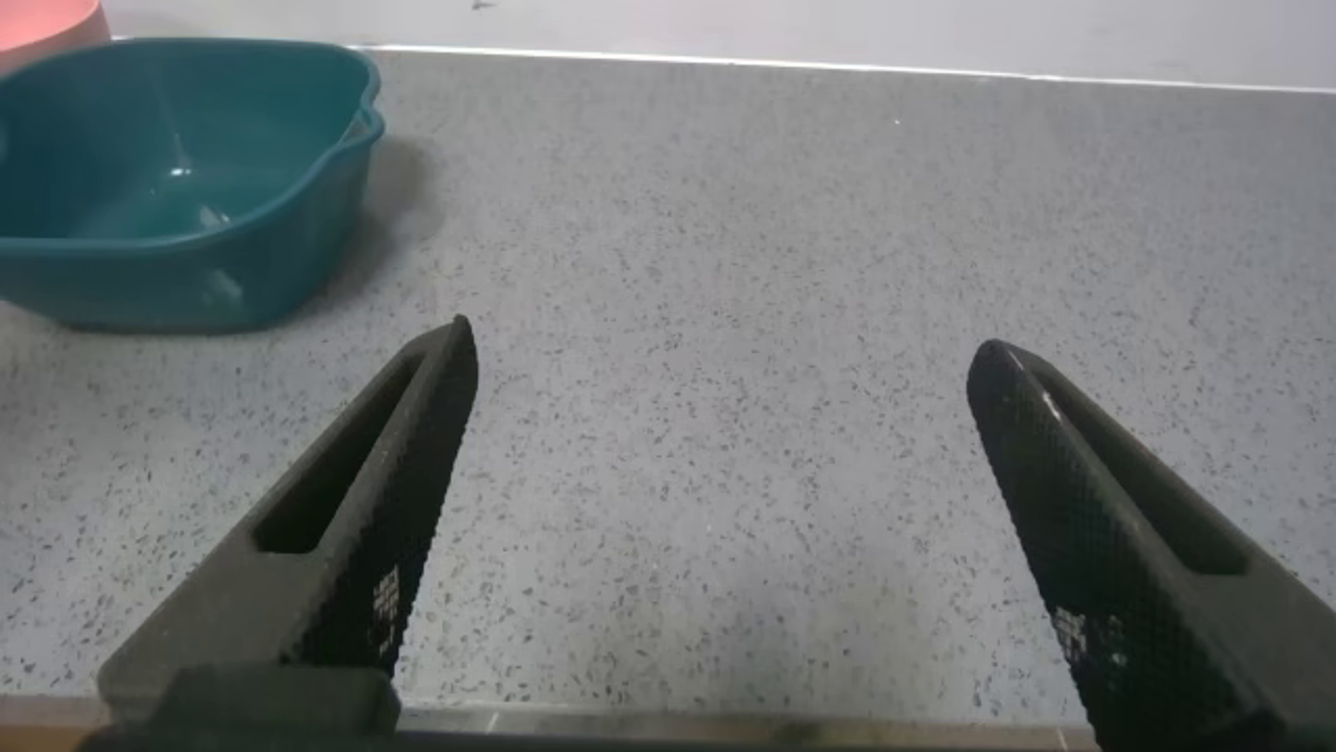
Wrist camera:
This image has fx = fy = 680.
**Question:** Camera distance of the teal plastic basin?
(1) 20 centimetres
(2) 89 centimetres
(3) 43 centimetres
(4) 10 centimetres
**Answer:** (3)

